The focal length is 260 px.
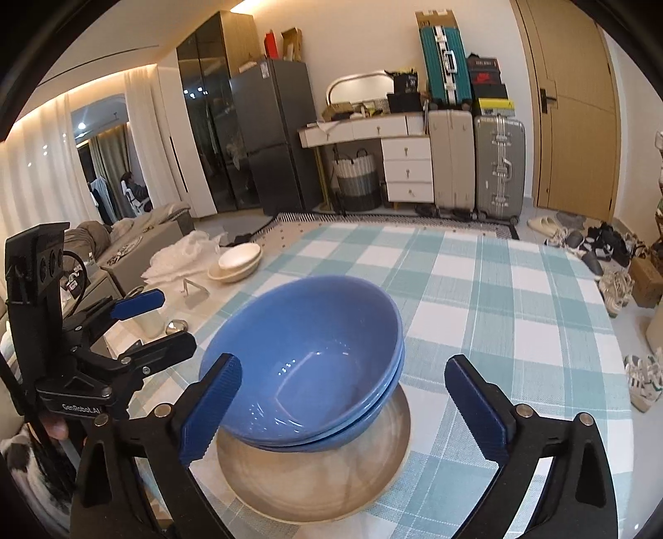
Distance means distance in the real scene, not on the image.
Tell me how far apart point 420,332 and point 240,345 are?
0.852 feet

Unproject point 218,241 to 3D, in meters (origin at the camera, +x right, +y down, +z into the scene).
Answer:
(-0.595, -0.208, 1.087)

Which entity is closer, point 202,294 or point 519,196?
point 202,294

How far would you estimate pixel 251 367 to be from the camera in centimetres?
24.5

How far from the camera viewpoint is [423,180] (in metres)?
1.85

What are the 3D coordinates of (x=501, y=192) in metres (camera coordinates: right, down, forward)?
(1.204, -0.714, 1.567)

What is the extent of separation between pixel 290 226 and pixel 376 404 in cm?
229.0

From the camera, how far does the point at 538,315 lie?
13.35 inches

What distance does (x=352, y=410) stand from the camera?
0.14 metres

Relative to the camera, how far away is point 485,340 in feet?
1.09

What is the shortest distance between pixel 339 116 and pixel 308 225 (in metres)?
1.03

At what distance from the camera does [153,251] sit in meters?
1.11

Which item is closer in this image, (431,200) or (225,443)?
(225,443)

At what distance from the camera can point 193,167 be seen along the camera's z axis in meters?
2.74

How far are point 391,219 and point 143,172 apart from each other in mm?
3551

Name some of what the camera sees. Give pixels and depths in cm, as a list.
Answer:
- beige plate [323,493]: 19.4 cm
- teal-checked tablecloth [498,299]: 39.2 cm

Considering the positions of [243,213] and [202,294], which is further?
[243,213]

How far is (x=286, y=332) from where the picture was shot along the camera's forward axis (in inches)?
10.88
